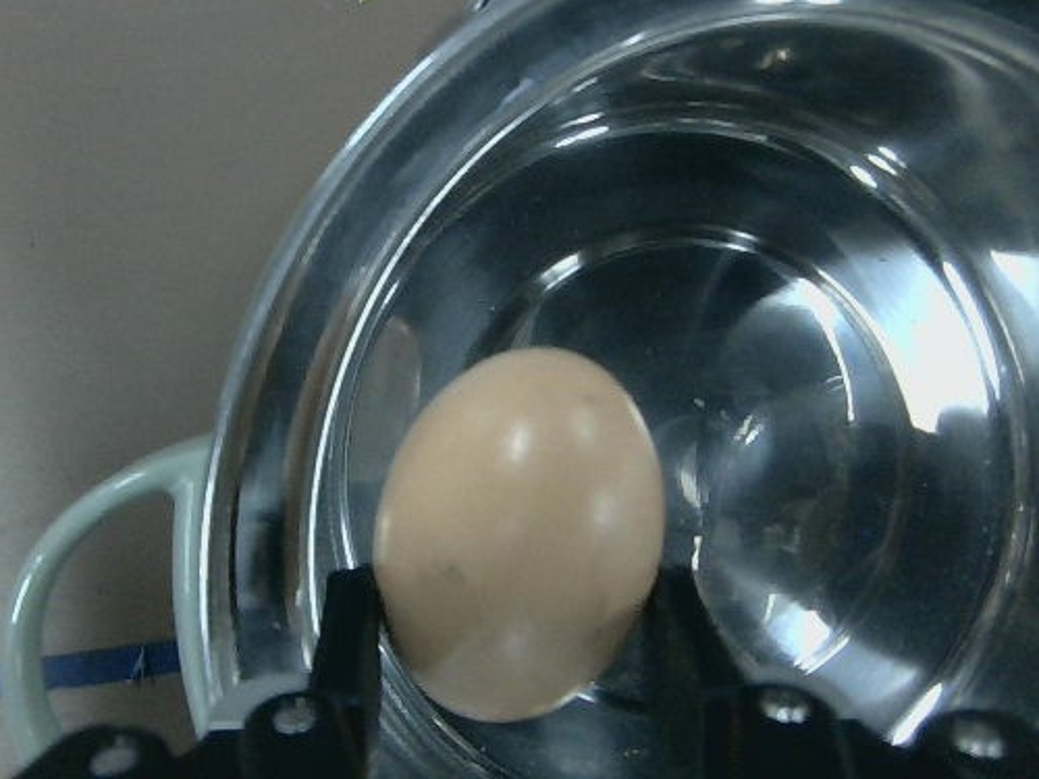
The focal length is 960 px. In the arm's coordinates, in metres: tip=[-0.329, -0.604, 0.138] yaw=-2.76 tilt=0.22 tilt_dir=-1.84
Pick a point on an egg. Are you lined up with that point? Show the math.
Egg: pixel (520, 534)
Spot straight below the gripper: (508, 629)
Gap right in the image ≈ -0.002 m
Gap up in the image ≈ 0.019 m
Image right, in the arm's axes = (cos(yaw), sin(yaw)) = (cos(-2.76), sin(-2.76)) = (-0.928, -0.372)
Image up, in the arm's axes = (-sin(yaw), cos(yaw)) = (0.372, -0.928)
Move = gap right × image right + gap up × image up = -0.002 × (-0.928, -0.372) + 0.019 × (0.372, -0.928) = (0.009, -0.017) m
Goal = tip + move = (-0.329, -0.604) + (0.009, -0.017) = (-0.320, -0.621) m
Length of the move = √(0.009² + (-0.017)²) = 0.019 m
Lined up (within 0.02 m)? 0.019 < 0.02, so yes
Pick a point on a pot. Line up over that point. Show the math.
Pot: pixel (929, 156)
Spot straight below the gripper: (508, 629)
Gap right in the image ≈ 0.122 m
Gap up in the image ≈ 0.092 m
Image right, in the arm's axes = (cos(yaw), sin(yaw)) = (cos(-2.76), sin(-2.76)) = (-0.928, -0.372)
Image up, in the arm's axes = (-sin(yaw), cos(yaw)) = (0.372, -0.928)
Move = gap right × image right + gap up × image up = 0.122 × (-0.928, -0.372) + 0.092 × (0.372, -0.928) = (-0.079, -0.131) m
Goal = tip + move = (-0.329, -0.604) + (-0.079, -0.131) = (-0.408, -0.735) m
Length of the move = √((-0.079)² + (-0.131)²) = 0.153 m
Already lined up (within 0.02 m)? 0.153 ≥ 0.02, so no
